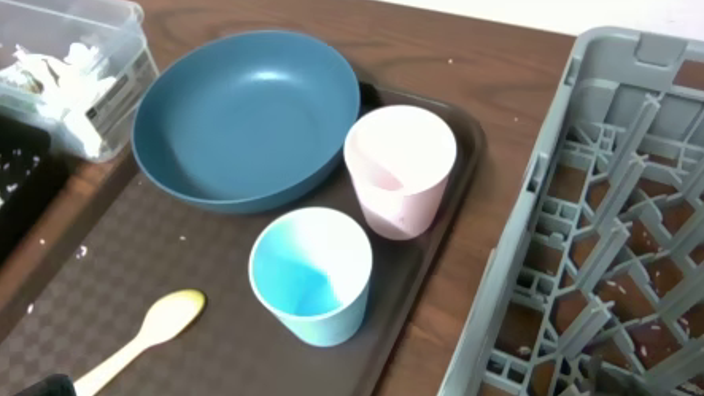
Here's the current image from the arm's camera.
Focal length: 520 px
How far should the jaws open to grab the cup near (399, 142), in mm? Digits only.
72
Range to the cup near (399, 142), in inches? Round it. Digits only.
15
